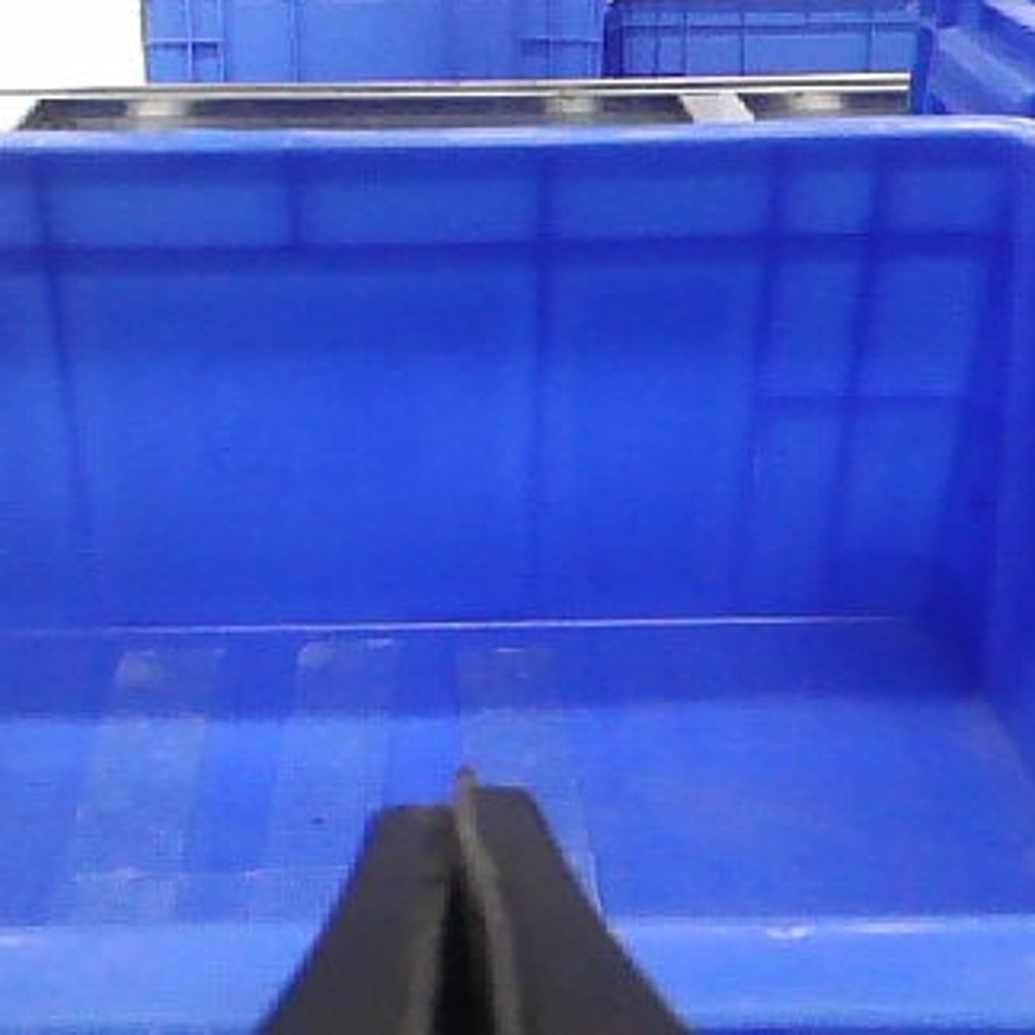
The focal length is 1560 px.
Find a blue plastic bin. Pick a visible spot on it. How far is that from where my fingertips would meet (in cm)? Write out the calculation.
Where the fingertips would meet: at (455, 916), depth: about 11.7 cm
Blue plastic bin: at (231, 14), depth: about 125.4 cm
Ahead = object depth - fingertip depth = 125.4 - 11.7 = 113.7 cm
Right of the fingertips: about -17.2 cm
Down from the fingertips: about -41.3 cm
Straight-line distance = sqrt(ahead^2 + right^2 + down^2) = sqrt(113.7^2 + (-17.2)^2 + (-41.3)^2) = 122.2 cm
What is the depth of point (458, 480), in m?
0.458
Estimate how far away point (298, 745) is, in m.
0.439
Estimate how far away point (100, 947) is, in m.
0.178
